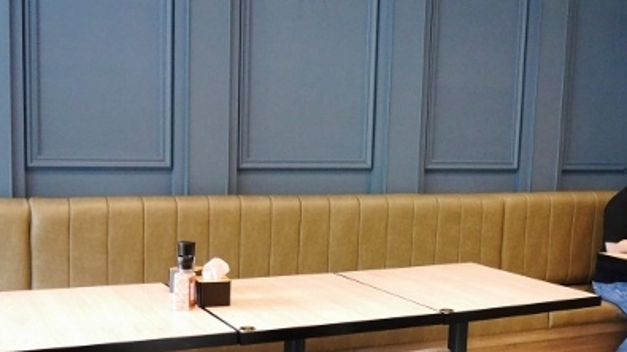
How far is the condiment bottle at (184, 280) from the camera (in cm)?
276.1
